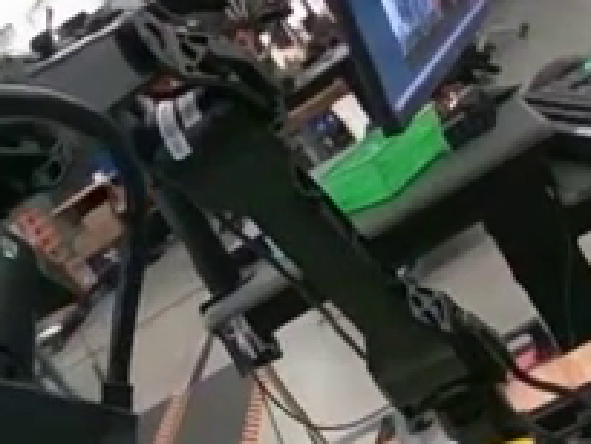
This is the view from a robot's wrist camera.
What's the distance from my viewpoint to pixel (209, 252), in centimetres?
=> 117.6 cm
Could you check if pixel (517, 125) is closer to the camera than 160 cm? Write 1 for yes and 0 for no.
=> 1
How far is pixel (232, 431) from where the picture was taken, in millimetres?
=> 3490 mm
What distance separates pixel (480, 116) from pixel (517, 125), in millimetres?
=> 64 mm
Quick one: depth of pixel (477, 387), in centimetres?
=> 74.3 cm
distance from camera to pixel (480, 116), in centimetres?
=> 120.6 cm
